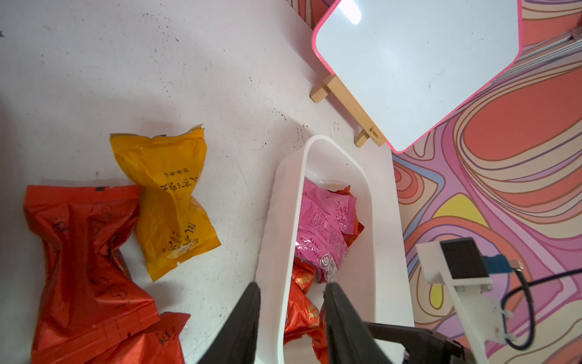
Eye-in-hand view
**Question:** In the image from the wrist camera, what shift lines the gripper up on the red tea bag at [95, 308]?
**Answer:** Just 11.1 cm left and 2.5 cm down.

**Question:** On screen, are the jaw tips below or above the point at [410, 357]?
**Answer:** The jaw tips appear above the point at [410, 357] in the picture.

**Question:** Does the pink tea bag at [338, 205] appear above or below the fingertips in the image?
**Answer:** The pink tea bag at [338, 205] appears above the fingertips in the image.

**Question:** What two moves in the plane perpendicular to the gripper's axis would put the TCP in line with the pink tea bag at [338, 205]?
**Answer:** It's 6.4 cm right and 6.9 cm down in the gripper's frame.

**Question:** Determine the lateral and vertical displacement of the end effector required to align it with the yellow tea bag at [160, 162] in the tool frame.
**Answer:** Go 8.4 cm left and 3.8 cm up.

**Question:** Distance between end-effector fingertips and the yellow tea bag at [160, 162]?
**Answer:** 11.0 cm away.

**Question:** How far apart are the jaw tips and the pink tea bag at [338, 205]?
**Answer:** Close to 19.7 cm.

